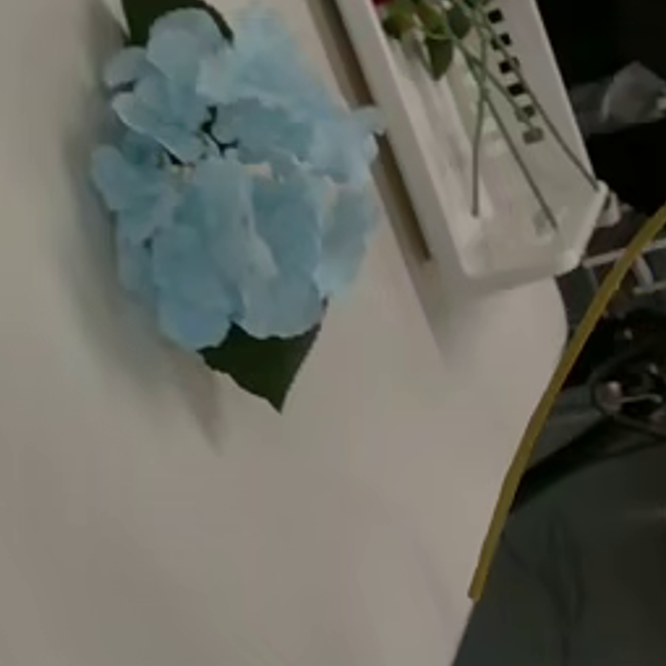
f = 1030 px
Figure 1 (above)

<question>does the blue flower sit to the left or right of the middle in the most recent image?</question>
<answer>Left</answer>
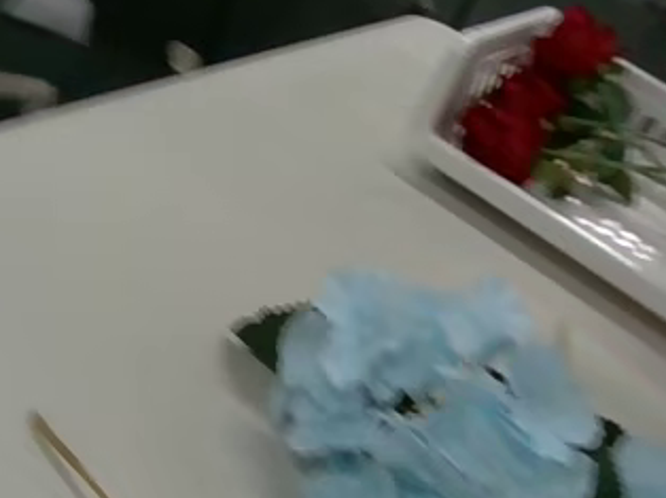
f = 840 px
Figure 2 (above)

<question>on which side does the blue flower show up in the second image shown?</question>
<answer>Right</answer>
